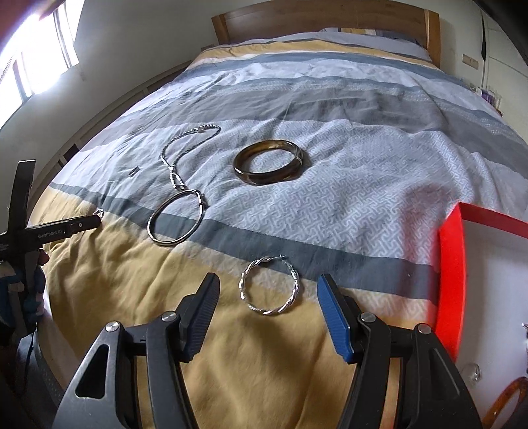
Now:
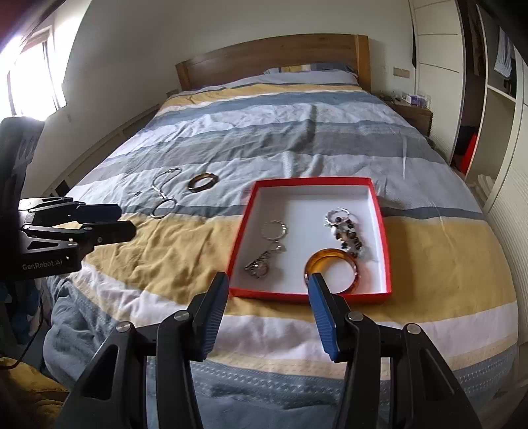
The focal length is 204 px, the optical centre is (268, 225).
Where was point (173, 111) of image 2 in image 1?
[208, 64]
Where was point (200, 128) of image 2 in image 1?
[248, 76]
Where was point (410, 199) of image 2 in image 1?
out of view
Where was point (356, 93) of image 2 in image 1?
[438, 71]
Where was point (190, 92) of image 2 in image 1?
[230, 45]
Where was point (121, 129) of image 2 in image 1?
[146, 86]
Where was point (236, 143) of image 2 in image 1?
[322, 95]
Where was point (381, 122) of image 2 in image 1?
[496, 119]
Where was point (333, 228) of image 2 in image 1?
out of view
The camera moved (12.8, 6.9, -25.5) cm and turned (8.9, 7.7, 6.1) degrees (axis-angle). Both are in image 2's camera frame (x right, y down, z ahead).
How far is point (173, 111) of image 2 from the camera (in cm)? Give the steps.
Match in image 1: (208, 64)
Lens distortion: too large to triangulate
Depth by eye ≈ 128.7 cm
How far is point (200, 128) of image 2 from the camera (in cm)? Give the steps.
Match in image 1: (248, 76)
Lens distortion: too large to triangulate
Depth by eye ≈ 80.2 cm
